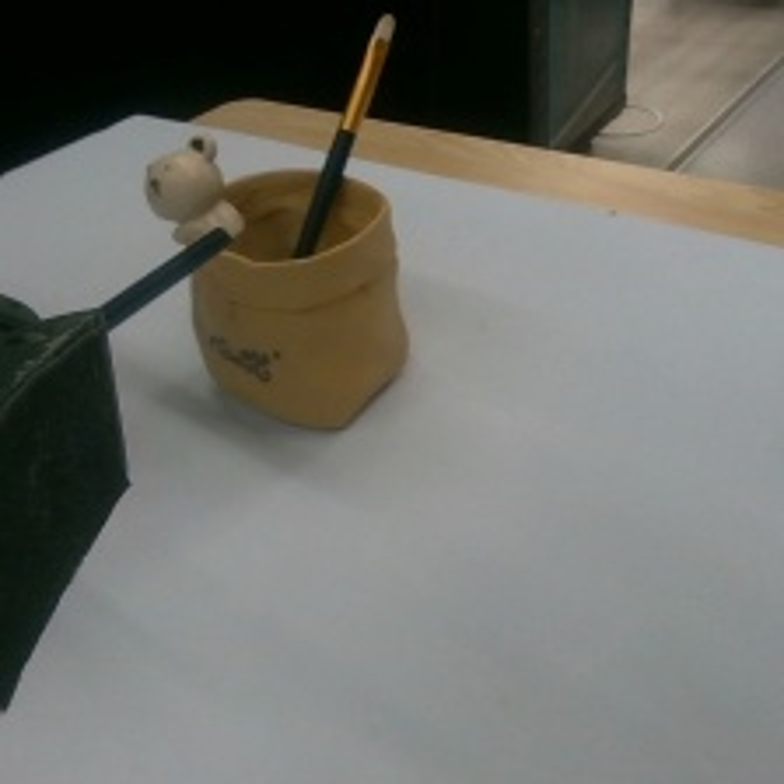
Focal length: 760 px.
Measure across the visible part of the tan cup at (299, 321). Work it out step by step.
Real span: about 10.0 cm
Endpoints: (287, 174), (308, 425)
Span in the image = sqrt((308 - 287)^2 + (425 - 174)^2) = 252 px
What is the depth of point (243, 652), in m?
0.22
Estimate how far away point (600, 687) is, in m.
0.20
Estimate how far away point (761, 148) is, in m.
1.99
